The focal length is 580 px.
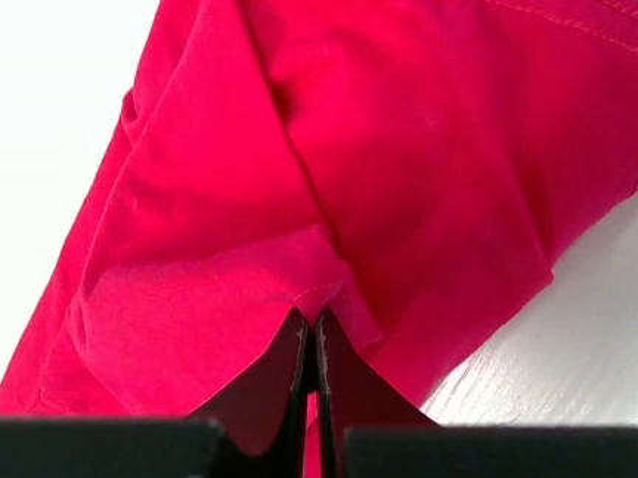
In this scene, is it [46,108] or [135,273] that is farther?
[46,108]

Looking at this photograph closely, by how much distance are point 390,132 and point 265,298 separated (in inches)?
2.44

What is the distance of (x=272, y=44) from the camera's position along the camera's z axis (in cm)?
17.9

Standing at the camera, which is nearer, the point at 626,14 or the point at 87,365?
the point at 626,14

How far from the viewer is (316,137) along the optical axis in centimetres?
18.1

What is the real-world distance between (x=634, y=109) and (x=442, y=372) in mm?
91

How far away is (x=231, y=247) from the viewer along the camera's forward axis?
0.654ft

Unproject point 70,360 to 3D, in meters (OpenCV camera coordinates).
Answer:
(-0.108, 0.053, 0.249)

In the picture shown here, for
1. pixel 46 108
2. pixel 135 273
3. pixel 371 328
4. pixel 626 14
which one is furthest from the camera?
pixel 46 108

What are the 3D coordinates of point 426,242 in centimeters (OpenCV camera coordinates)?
(3.2, 0.1, 17.2)

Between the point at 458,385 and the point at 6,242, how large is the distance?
0.23 m

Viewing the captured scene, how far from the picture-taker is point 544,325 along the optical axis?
0.573 feet

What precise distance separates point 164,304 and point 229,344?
2.7cm

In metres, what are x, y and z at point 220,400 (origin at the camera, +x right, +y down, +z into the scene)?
(-0.015, 0.024, 0.086)

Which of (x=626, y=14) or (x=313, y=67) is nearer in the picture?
(x=626, y=14)

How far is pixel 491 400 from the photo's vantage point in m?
0.18

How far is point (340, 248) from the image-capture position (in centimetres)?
18.4

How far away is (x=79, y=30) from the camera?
251mm

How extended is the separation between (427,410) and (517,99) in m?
0.11

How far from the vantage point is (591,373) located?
0.17 metres

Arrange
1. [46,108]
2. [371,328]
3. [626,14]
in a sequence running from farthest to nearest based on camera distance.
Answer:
[46,108], [371,328], [626,14]

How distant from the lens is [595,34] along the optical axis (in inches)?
5.67

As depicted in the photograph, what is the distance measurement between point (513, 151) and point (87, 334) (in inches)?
6.36
